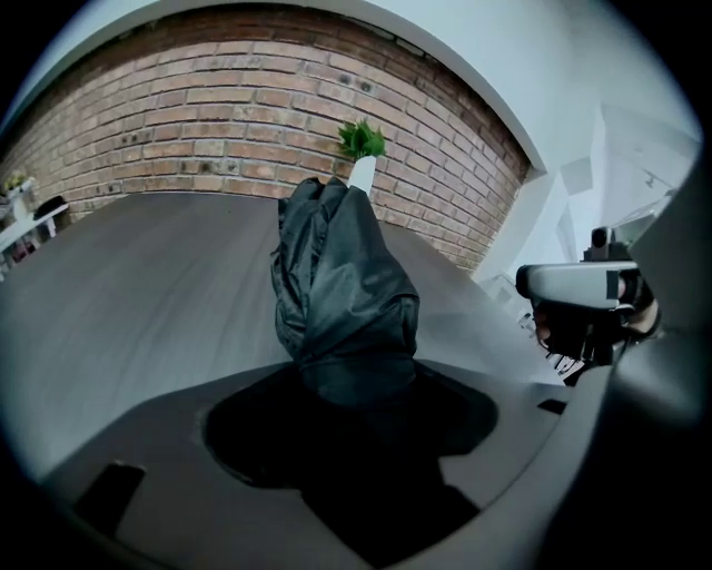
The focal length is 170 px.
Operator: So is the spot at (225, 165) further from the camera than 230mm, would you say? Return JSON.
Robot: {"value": true}
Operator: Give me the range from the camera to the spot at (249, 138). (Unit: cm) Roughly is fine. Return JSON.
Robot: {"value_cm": 37}
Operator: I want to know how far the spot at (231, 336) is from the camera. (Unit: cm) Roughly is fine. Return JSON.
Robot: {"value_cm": 12}
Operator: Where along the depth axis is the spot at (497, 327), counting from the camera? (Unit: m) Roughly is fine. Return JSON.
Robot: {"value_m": 0.28}
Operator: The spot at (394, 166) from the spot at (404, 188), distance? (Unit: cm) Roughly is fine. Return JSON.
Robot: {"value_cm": 10}
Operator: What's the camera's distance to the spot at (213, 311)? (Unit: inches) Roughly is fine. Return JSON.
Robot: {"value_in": 5}
